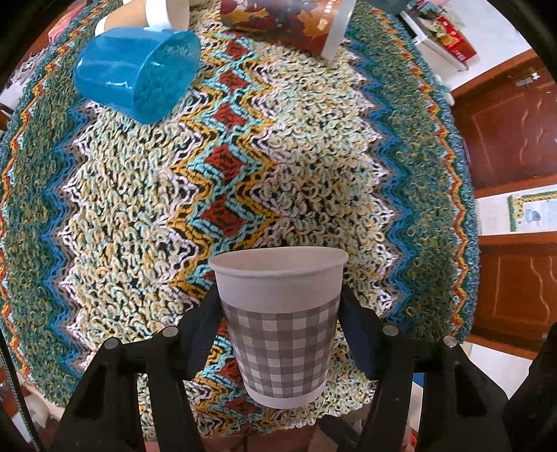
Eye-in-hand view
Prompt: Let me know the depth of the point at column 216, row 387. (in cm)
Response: 12.5

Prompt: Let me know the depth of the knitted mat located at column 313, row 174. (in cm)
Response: 15.7

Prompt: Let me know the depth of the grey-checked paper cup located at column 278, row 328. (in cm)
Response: 8.0

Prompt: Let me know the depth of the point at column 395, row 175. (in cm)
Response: 18.0

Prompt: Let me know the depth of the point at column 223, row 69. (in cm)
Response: 14.6

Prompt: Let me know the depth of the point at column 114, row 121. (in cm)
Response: 12.3

